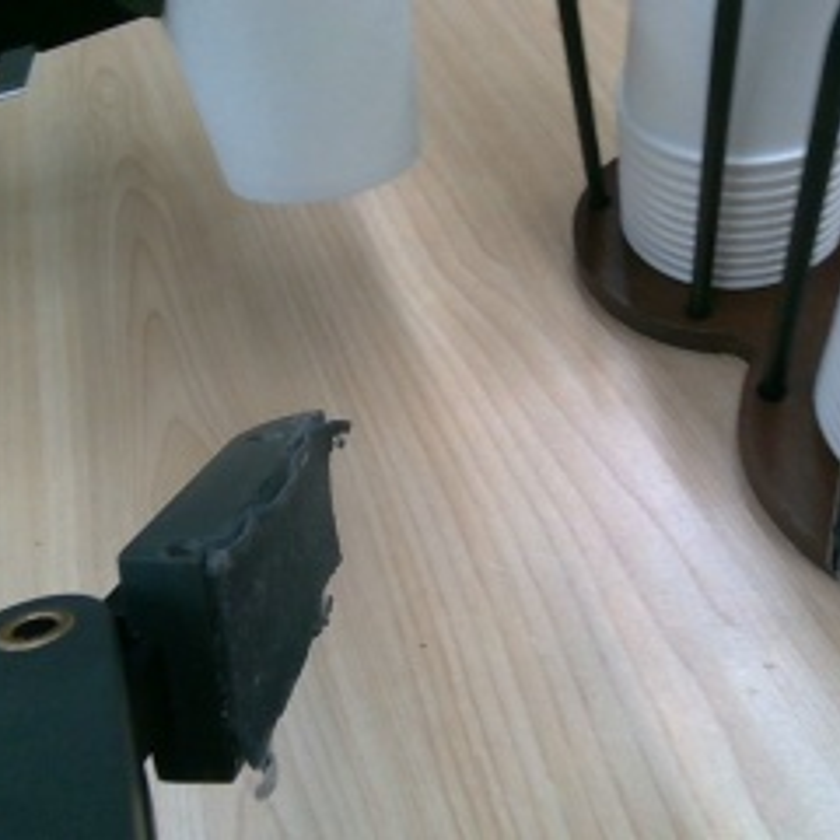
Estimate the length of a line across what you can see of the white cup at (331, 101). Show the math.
True size ~ 5.4 cm
Edge pixels: (197, 101), (414, 101)
Size in the image = 414 - 197 = 217 px
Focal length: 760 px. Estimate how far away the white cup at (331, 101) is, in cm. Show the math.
Distance from the camera = focal length * true size / size in the image = 760 * 5.4 / 217 = 18.9 cm
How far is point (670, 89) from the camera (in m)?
0.20
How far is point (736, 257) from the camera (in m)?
0.23
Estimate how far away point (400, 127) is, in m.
0.20
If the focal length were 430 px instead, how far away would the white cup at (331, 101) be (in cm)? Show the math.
Distance from the camera = focal length * true size / size in the image = 430 * 5.4 / 217 = 10.7 cm
